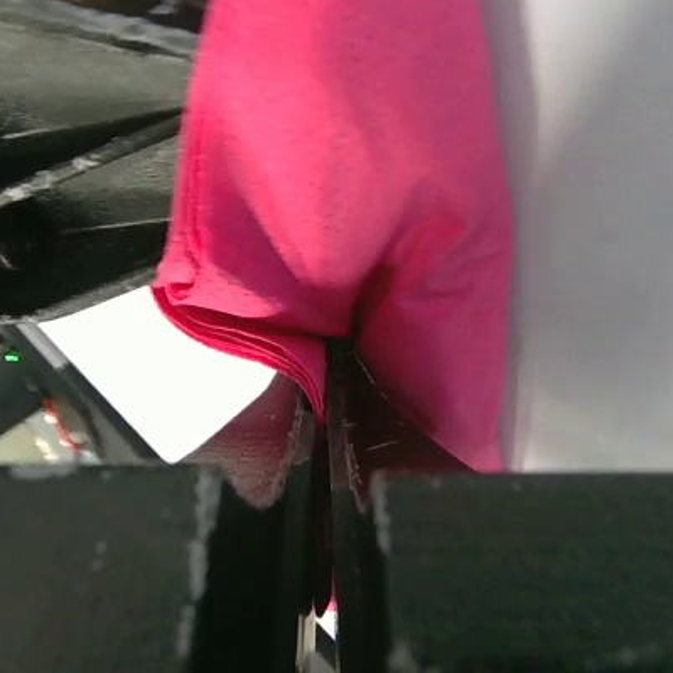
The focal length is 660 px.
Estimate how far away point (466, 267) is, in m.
0.11
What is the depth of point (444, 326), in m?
0.12
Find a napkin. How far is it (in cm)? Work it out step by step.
Location: (358, 150)
Edges: (181, 152), (502, 168)
Size in pixels = √((502 - 181)² + (168 - 152)²) = 321 px
True size ≈ 5.1 cm
Distance = focal length · true size / size in pixels = 660 · 5.1 / 321 = 10.5 cm
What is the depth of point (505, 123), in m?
0.11
